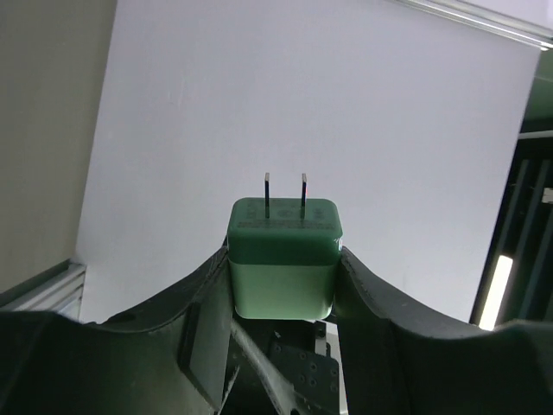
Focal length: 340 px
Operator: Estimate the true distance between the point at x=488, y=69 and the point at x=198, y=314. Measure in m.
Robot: Approximately 0.919 meters
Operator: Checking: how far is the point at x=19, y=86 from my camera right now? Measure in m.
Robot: Approximately 0.421 meters
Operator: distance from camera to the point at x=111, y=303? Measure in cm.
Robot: Approximately 75.2 centimeters
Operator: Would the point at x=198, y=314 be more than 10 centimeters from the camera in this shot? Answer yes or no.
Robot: No
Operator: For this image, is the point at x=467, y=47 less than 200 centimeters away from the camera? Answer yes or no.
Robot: Yes
